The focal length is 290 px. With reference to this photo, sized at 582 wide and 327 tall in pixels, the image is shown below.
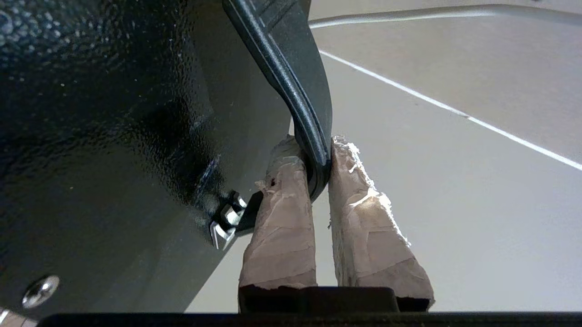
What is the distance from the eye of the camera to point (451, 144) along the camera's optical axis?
49.4 centimetres

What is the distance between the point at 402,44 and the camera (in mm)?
384

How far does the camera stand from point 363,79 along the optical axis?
1.573 ft

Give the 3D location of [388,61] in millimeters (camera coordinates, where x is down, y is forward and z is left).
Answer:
(-154, 435, -144)

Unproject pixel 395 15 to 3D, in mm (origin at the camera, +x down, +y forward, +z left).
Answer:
(-173, 336, -120)

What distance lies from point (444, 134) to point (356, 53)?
0.208 m

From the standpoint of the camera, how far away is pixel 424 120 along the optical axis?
50.4 centimetres

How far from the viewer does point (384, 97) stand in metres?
0.491

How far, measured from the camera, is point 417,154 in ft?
1.626

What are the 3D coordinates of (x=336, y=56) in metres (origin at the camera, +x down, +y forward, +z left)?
(-0.179, 0.483, -0.075)

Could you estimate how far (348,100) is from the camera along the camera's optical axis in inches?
18.96

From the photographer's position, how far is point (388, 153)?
501mm

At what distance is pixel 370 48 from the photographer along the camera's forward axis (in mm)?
419
